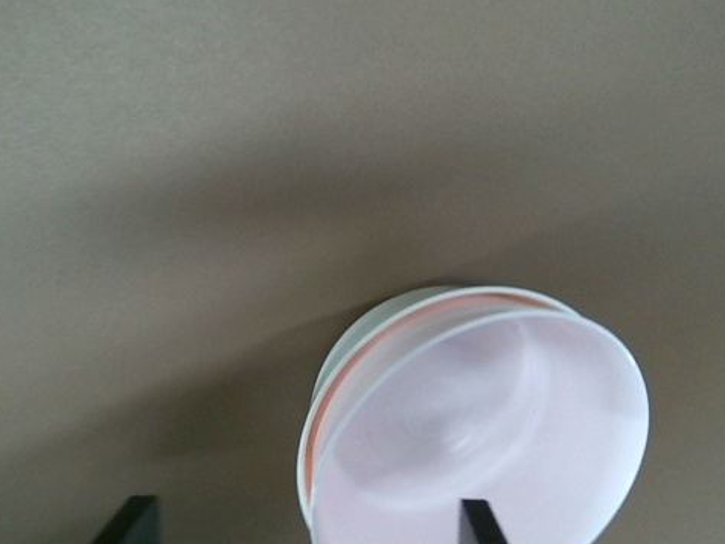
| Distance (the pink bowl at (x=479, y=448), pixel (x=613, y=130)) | 5.6 in |
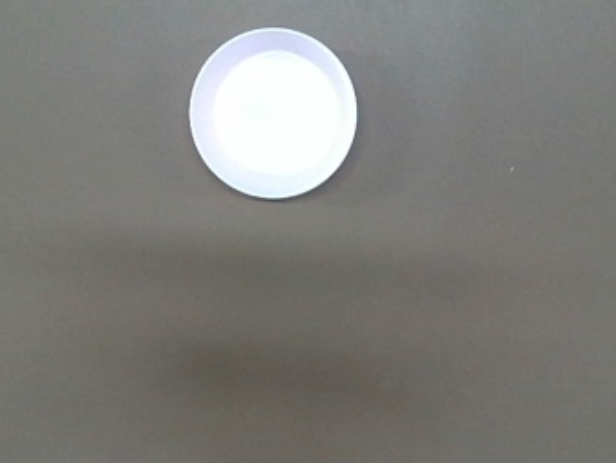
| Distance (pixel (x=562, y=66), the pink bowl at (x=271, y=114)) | 8.7 in |
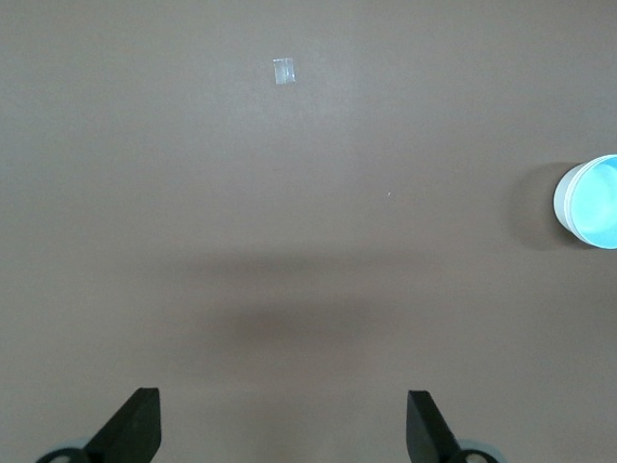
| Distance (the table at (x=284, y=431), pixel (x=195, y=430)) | 5.2 in |
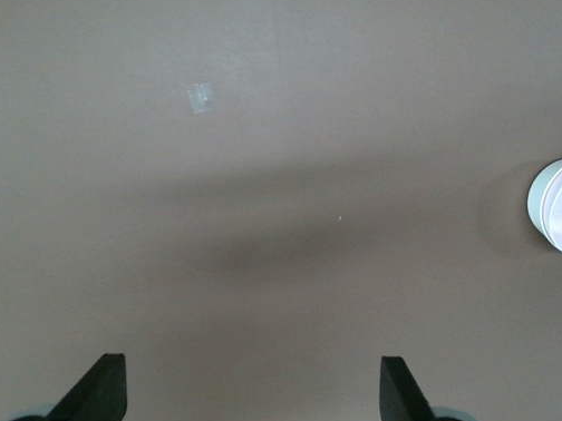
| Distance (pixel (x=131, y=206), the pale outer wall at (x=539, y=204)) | 18.5 in |
